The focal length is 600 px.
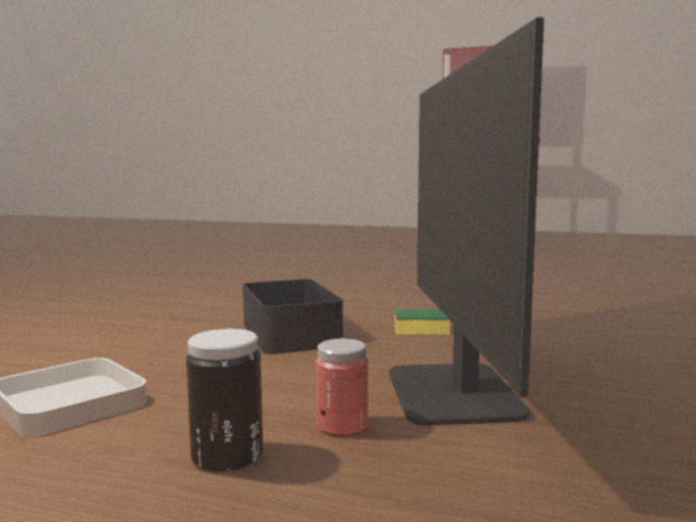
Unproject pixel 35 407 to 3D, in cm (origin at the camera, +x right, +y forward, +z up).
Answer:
(-43.5, 85.5, -20.4)

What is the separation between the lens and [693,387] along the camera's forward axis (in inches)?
35.78

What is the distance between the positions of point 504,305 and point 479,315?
0.098 m

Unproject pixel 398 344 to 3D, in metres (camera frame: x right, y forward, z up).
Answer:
(0.097, 1.150, -0.159)

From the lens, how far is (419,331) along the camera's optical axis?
1.207m

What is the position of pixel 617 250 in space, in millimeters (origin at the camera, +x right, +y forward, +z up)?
(1093, 2418, 42)

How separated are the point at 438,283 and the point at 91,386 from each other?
1.834 ft

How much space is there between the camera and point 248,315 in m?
1.232

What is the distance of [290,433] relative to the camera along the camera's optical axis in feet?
2.519

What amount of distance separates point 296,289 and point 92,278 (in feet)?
2.734

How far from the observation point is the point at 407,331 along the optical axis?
1208 mm

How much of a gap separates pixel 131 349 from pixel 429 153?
65.0cm

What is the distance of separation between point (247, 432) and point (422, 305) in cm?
85.9

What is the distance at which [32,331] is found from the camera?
1265 millimetres

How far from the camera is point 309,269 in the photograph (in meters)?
2.010

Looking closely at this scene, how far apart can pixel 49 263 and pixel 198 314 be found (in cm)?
104.2

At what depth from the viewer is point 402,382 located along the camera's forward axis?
917mm

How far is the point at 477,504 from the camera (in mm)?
601
